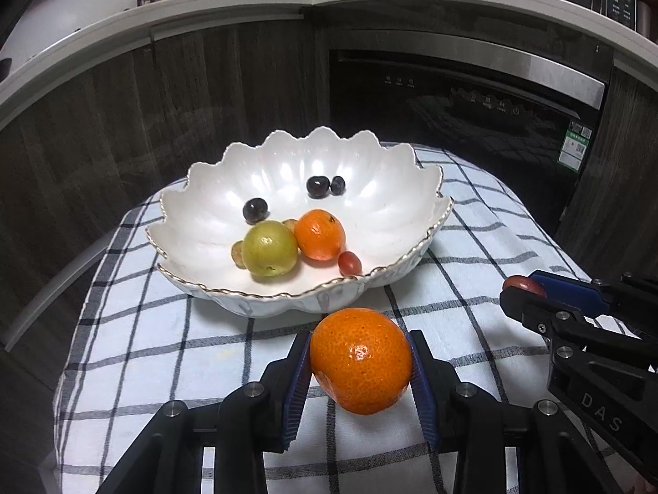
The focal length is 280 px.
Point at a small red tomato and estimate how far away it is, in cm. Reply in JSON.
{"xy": [520, 281], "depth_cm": 14.5}
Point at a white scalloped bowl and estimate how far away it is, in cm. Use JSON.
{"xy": [391, 209], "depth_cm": 30.3}
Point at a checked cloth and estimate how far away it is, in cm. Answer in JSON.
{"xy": [356, 481], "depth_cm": 13.0}
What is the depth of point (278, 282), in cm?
23.5
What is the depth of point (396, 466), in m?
0.14
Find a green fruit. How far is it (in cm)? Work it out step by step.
Location: (270, 244)
Endpoints: (270, 220), (270, 276)
Size in pixels = 276 - 220 = 56 px
Actual size ~ 4.6 cm
Distance from the camera = focal length * actual size / size in pixels = 280 * 4.6 / 56 = 23.0 cm
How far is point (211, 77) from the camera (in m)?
0.40
